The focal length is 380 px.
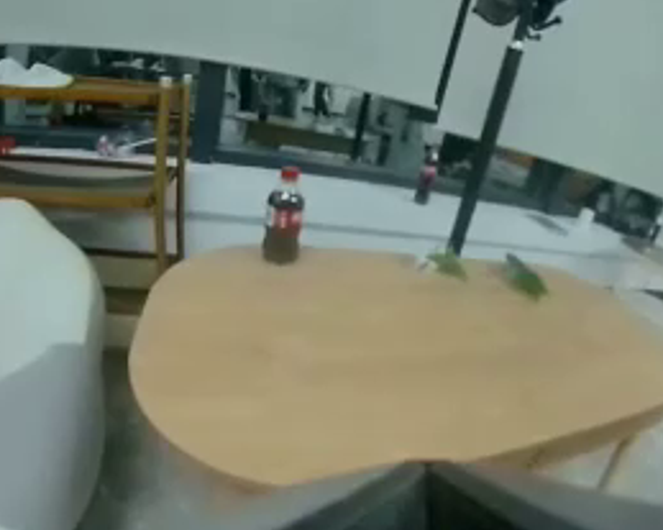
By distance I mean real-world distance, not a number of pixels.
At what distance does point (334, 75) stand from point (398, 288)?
39.26 inches

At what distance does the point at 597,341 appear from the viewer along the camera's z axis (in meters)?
0.595

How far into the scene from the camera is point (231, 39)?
122.3cm

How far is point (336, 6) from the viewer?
1217 millimetres

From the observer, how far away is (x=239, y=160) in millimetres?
1514

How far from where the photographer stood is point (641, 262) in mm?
1271

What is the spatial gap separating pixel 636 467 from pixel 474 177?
998 millimetres

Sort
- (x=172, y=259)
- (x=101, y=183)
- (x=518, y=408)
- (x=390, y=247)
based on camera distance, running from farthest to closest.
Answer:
1. (x=390, y=247)
2. (x=172, y=259)
3. (x=101, y=183)
4. (x=518, y=408)

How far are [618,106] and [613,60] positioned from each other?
24.7 cm

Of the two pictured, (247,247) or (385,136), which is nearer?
(247,247)

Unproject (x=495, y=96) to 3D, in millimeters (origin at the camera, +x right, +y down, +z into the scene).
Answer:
(432, -470, 943)

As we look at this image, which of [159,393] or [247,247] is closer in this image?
[159,393]

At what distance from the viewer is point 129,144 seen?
1371mm

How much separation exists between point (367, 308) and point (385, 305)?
0.034 metres

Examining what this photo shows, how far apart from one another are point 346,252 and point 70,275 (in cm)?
51.6

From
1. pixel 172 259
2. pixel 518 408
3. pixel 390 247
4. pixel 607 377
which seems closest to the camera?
pixel 518 408

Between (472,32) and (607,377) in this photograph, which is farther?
(472,32)

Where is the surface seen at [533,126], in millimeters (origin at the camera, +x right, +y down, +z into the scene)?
(891, -638, 1532)

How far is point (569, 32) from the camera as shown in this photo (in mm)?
1340

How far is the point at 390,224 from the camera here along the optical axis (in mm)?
1426

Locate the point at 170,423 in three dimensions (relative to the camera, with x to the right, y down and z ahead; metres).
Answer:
(-0.155, 0.147, 0.349)

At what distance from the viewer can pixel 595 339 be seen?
23.74 inches

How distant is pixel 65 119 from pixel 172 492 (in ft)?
6.196
